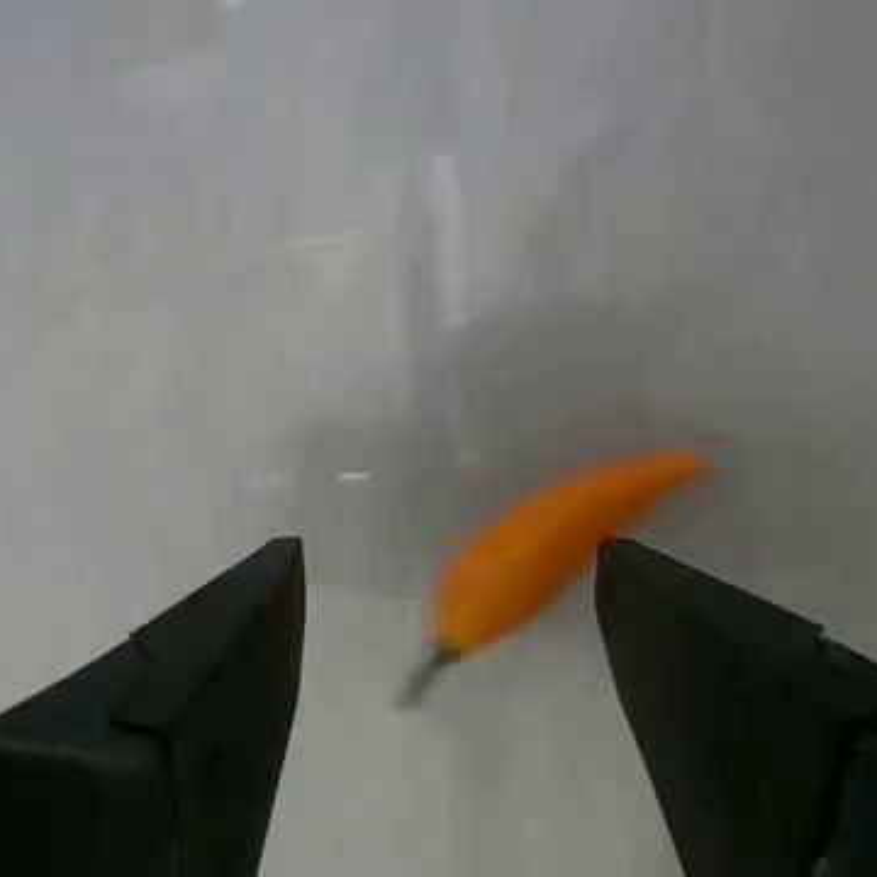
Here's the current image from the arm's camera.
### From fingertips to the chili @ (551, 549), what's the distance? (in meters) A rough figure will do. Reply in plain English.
Straight-line range from the fingertips to the chili @ (551, 549): 0.02 meters.

